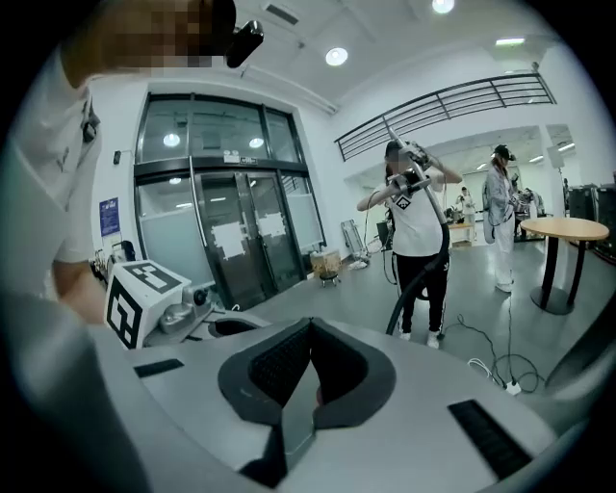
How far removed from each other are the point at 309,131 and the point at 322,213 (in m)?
2.306

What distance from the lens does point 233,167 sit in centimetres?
229.2

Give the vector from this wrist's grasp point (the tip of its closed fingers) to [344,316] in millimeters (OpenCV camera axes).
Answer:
(424, 806, 1549)

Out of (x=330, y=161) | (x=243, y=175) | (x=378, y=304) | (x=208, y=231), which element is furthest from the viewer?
(x=330, y=161)

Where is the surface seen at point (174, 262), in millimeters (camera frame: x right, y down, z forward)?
(-2048, 246, 1728)

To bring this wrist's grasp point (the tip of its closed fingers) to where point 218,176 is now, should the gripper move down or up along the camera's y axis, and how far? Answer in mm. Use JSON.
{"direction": "up", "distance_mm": 1276}

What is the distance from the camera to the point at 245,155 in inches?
103.42

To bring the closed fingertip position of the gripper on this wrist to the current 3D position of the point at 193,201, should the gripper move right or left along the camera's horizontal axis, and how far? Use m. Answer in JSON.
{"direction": "left", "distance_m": 1.844}

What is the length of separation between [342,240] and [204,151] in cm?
369.2

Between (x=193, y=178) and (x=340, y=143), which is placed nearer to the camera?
(x=193, y=178)

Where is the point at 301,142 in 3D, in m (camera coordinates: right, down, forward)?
(-0.219, -2.756, 3.369)

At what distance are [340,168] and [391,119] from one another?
2019mm

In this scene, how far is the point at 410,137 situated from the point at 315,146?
2475 mm

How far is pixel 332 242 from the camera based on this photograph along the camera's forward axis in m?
3.604

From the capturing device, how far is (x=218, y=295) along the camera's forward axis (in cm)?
212.4

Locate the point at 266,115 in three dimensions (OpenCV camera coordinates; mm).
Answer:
(-1127, -3370, 2904)

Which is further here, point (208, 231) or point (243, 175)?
point (243, 175)

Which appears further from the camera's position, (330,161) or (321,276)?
(330,161)

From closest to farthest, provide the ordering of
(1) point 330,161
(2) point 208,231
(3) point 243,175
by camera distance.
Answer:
(2) point 208,231
(3) point 243,175
(1) point 330,161

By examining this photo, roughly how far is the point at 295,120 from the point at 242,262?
395.2 cm

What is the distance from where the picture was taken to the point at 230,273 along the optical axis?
7.420 ft

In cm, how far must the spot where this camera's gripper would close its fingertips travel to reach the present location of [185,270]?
259.3

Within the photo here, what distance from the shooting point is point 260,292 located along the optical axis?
2.598 metres

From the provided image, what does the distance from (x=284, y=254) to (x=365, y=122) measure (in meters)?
4.324

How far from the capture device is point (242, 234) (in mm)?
2438

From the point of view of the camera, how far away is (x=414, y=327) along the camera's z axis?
3.689ft

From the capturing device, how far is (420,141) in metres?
2.561
